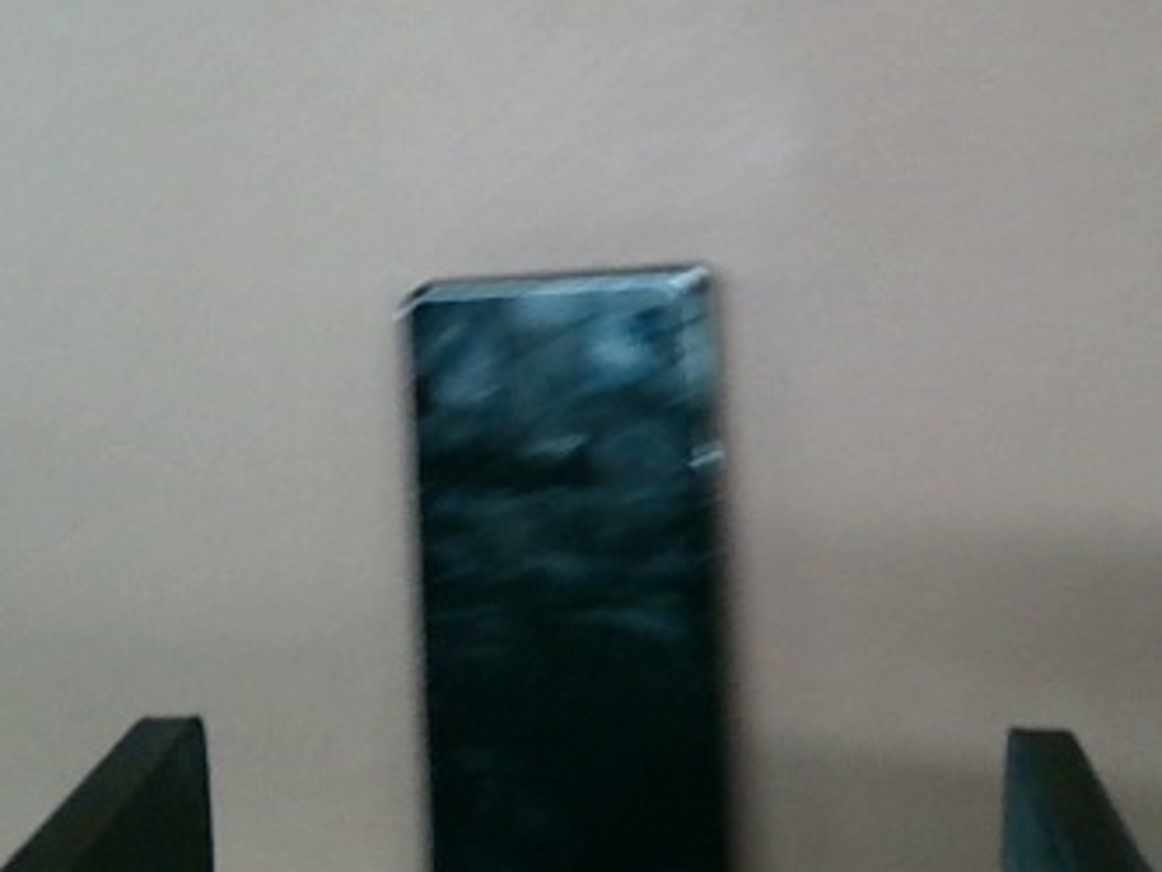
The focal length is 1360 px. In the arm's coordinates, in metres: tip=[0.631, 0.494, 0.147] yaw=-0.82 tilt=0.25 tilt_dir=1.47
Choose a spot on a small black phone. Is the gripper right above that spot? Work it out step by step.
Small black phone: at (565, 386)
Going straight down, the gripper lands at: (766, 574)
Offset right in the picture ≈ -0.045 m
Offset up in the picture ≈ 0.044 m
Picture right, in the arm's axes = (cos(yaw), sin(yaw)) = (cos(-0.82), sin(-0.82)) = (0.682, -0.731)
Picture up, in the arm's axes = (-sin(yaw), cos(yaw)) = (0.731, 0.682)
Move = offset right · picture right + offset up · picture up = -0.045 · (0.682, -0.731) + 0.044 · (0.731, 0.682) = (0.001, 0.063) m
Target = tip + move = (0.631, 0.494) + (0.001, 0.063) = (0.632, 0.557) m
Length of the move = √(0.001² + 0.063²) = 0.063 m
Lined up (within 0.02 m)? 0.063 ≥ 0.02, so no
